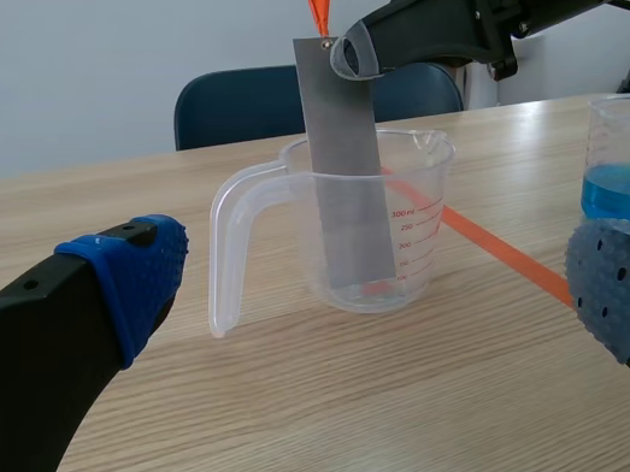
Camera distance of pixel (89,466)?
0.187 m, roughly.

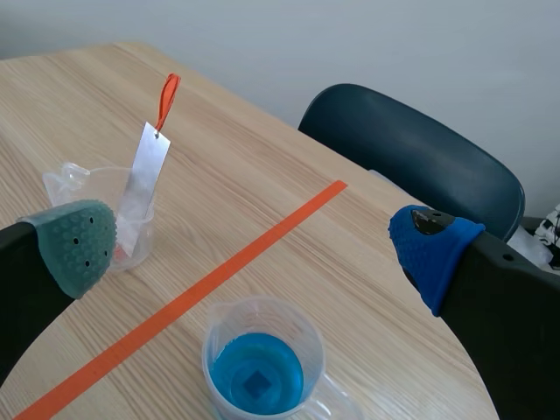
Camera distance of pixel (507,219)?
0.536 m, roughly.

